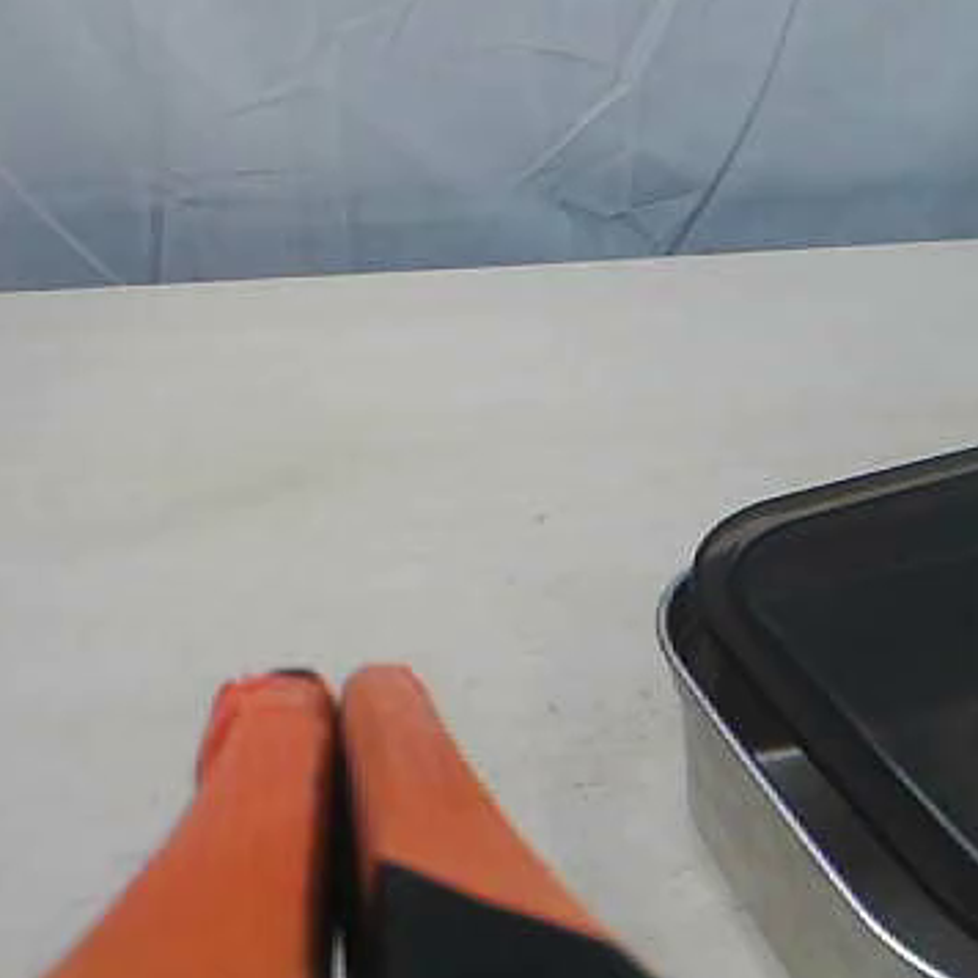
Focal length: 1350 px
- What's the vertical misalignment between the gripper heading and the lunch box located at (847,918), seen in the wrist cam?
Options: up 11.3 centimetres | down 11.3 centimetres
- down 11.3 centimetres
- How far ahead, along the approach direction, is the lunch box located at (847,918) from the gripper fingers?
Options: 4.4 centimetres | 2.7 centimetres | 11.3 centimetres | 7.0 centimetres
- 11.3 centimetres
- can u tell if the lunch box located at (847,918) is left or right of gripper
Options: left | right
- right
